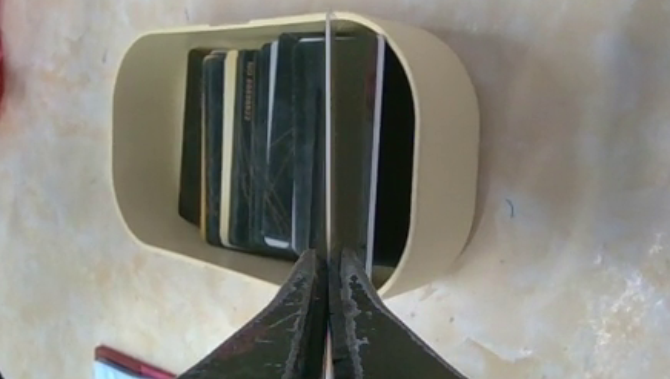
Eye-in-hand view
Along the camera's viewing axis, point (563, 115) is 0.215 meters out.
The camera depth at point (429, 292) is 0.257 meters.
The depth of point (19, 373) is 0.547 meters.
